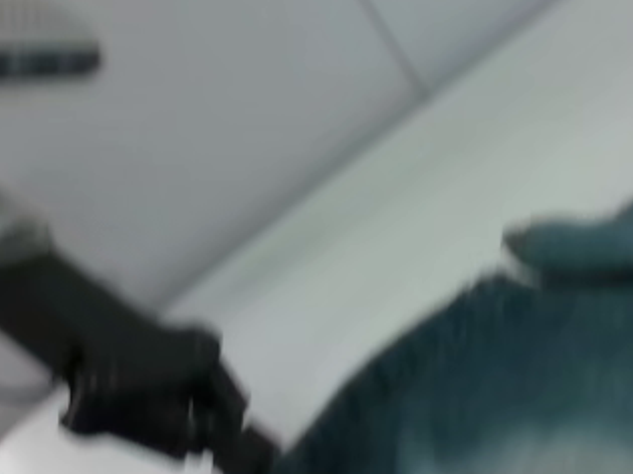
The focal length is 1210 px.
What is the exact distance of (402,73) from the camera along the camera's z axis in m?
0.93

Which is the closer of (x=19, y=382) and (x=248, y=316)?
(x=248, y=316)

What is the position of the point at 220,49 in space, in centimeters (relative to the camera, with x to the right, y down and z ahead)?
(-7.1, -13.8, 88.4)

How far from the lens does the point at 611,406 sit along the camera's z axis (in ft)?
1.47

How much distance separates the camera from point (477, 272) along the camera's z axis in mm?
623

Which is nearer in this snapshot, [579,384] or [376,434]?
[579,384]

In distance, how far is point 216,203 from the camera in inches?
36.14

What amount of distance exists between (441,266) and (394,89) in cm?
30.7

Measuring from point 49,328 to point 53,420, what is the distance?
30.8cm

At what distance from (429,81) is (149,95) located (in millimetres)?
218

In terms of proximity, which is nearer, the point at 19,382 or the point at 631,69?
the point at 631,69

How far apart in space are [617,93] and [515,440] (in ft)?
0.99

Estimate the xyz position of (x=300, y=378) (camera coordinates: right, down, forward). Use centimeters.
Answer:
(-0.8, 7.5, 64.6)

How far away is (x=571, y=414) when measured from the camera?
45.9 centimetres

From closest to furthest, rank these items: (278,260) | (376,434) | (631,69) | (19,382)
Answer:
(376,434), (631,69), (278,260), (19,382)

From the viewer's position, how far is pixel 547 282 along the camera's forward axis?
1.786 ft

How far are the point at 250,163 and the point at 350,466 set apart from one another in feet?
1.40

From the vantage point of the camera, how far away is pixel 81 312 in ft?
1.78

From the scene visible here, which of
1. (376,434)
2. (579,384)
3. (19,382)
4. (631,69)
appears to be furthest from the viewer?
(19,382)

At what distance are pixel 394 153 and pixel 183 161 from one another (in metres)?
0.16

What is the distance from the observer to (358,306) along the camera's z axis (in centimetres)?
67.7

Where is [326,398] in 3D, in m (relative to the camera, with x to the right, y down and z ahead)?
(0.005, 0.080, 0.607)

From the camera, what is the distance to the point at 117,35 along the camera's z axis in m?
0.86
